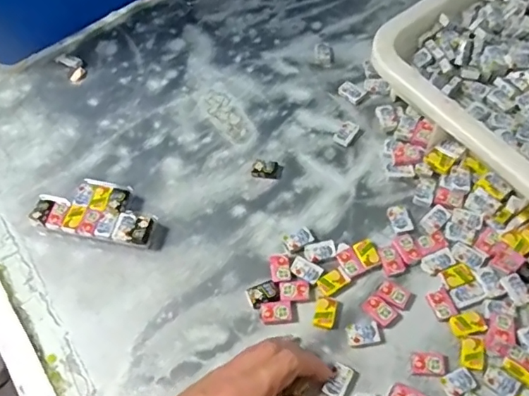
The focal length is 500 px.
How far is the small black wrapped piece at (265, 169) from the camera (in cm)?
50.5
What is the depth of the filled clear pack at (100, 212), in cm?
48.5
